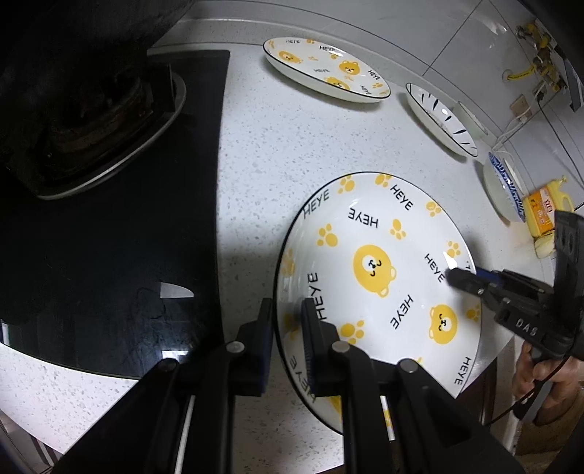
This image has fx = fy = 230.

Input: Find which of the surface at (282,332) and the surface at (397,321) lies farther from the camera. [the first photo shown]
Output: the surface at (397,321)
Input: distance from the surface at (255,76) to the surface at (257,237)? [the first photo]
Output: approximately 223 millimeters
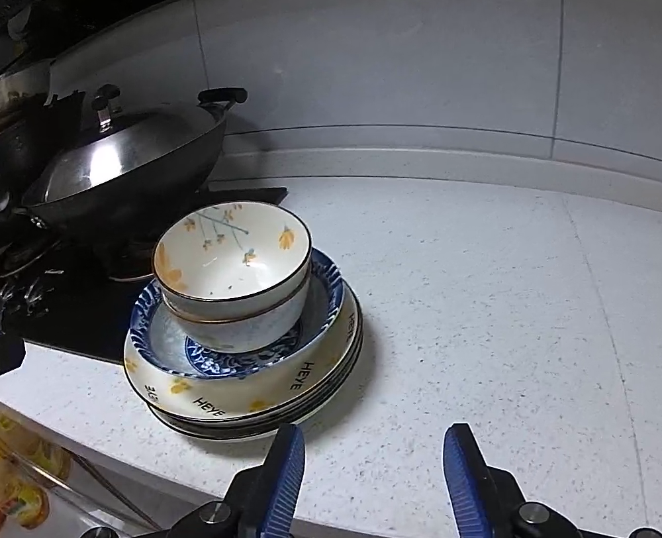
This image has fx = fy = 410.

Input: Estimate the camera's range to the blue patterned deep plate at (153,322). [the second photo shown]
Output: approximately 310 millimeters
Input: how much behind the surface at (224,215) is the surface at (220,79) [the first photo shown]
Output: approximately 53 millimeters
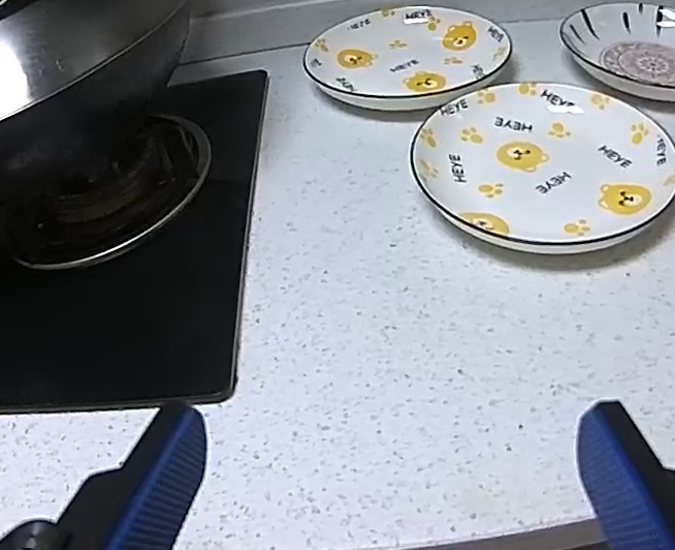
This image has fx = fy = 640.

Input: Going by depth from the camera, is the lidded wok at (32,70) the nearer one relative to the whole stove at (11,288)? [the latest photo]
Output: yes
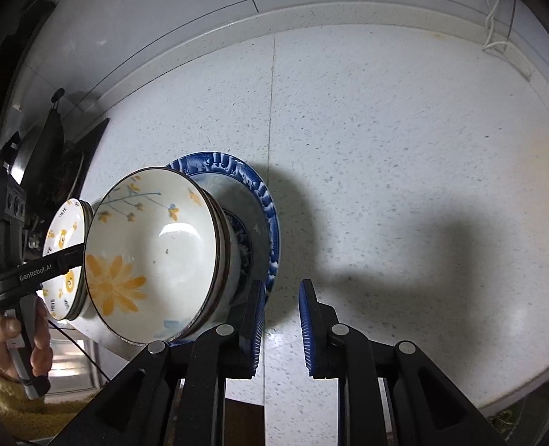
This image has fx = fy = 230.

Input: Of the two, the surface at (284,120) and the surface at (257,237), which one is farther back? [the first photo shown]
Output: the surface at (284,120)
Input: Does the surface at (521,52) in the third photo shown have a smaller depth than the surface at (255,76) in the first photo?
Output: no
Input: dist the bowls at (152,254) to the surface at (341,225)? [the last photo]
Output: approximately 169 millimeters
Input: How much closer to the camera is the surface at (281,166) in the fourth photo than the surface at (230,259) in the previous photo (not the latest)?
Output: 223 millimeters
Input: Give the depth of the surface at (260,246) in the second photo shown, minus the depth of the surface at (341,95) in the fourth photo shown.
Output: 104 millimeters
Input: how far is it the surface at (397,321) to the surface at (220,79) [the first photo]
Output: approximately 312 millimeters
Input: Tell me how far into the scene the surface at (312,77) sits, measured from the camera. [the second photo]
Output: approximately 625 millimeters
